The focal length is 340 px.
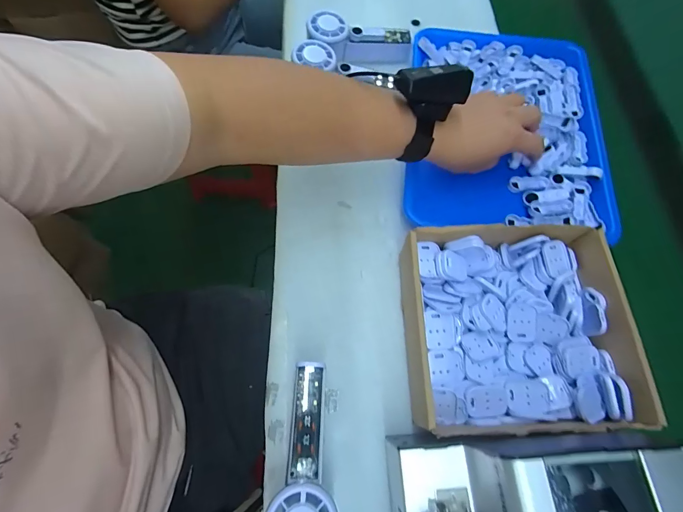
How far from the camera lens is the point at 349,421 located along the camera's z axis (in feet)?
1.107

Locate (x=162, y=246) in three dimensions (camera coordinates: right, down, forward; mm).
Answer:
(-646, -33, 1222)

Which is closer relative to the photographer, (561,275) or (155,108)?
(155,108)

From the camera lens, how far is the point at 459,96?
32.7 centimetres

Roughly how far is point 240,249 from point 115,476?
3.482 feet

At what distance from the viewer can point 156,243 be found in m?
1.211

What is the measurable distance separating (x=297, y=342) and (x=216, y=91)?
25.2 cm

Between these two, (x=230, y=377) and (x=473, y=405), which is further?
(x=230, y=377)

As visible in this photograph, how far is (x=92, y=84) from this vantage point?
207mm

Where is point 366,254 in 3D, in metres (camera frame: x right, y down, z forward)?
(0.029, -0.002, 0.401)

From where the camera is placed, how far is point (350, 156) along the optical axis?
0.357 metres

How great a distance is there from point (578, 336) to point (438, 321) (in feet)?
0.473

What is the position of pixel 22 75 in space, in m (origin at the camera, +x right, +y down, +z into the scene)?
(-0.168, -0.095, 0.178)

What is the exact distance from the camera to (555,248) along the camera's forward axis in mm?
364

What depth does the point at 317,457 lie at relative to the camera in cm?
29.7

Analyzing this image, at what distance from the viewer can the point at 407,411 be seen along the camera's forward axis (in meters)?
0.338

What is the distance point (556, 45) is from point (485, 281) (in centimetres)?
41.6

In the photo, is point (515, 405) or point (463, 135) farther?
point (463, 135)

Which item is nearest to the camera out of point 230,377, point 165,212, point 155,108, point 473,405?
point 155,108

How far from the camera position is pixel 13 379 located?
7.76 inches

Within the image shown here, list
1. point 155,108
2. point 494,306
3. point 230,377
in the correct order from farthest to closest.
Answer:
point 230,377 > point 494,306 > point 155,108

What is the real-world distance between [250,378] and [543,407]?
32.0 centimetres

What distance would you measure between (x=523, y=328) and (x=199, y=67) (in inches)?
15.35
